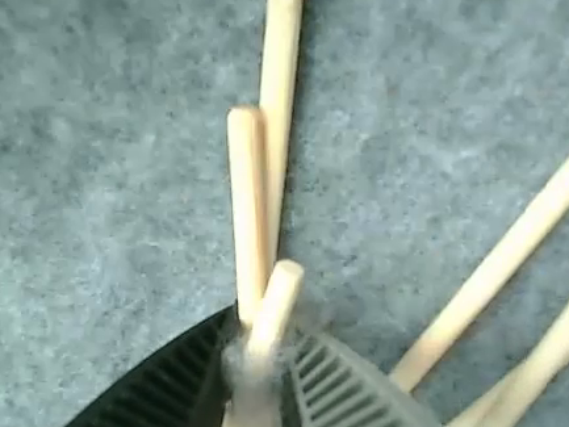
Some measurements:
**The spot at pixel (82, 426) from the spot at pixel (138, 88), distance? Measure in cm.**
The distance is about 5.6 centimetres.

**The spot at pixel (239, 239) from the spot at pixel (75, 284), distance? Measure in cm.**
The distance is about 3.7 centimetres.

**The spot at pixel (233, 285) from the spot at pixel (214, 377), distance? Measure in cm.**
The distance is about 2.0 centimetres.

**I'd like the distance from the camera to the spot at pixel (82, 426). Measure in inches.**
The depth is 3.6 inches.

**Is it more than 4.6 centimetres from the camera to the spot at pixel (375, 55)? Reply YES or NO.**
YES

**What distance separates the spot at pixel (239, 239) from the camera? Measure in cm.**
Depth: 11.2 centimetres.

